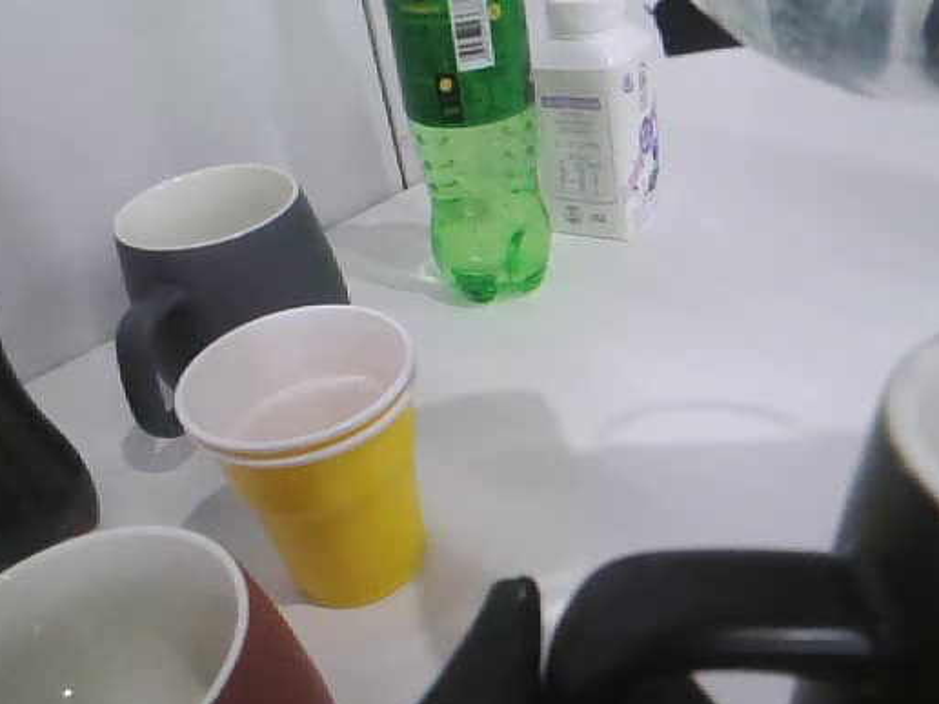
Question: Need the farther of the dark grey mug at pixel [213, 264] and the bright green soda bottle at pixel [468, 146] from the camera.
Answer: The bright green soda bottle, I'd say.

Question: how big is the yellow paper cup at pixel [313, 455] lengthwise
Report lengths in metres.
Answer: Roughly 0.101 metres at its longest.

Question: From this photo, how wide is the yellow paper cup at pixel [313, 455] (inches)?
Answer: 2.4 inches, roughly.

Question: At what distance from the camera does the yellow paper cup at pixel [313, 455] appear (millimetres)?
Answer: Roughly 257 millimetres from the viewpoint.

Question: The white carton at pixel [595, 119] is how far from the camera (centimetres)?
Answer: It's 49.3 centimetres away.

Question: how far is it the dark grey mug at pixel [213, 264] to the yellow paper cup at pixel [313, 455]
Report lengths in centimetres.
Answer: It comes to 14.3 centimetres.

